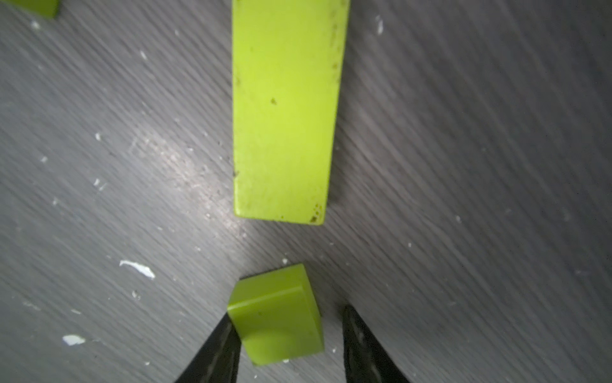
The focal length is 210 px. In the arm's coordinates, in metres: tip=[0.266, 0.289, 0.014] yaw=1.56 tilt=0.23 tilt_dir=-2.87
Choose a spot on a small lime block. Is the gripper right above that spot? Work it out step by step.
Small lime block: pixel (276, 318)
Where the gripper would land: (298, 315)
Error right in the picture ~ -0.007 m
Error up in the picture ~ 0.011 m
Picture right, in the arm's axes = (cos(yaw), sin(yaw)) = (cos(1.56), sin(1.56)) = (0.011, 1.000)
Picture up, in the arm's axes = (-sin(yaw), cos(yaw)) = (-1.000, 0.011)
Move = error right * picture right + error up * picture up = -0.007 * (0.011, 1.000) + 0.011 * (-1.000, 0.011) = (-0.011, -0.007) m
Target = tip + move = (0.266, 0.289) + (-0.011, -0.007) = (0.255, 0.282) m
Length of the move = sqrt((-0.011)**2 + (-0.007)**2) = 0.013 m
Lined up (within 0.02 m)? 0.013 < 0.02, so yes
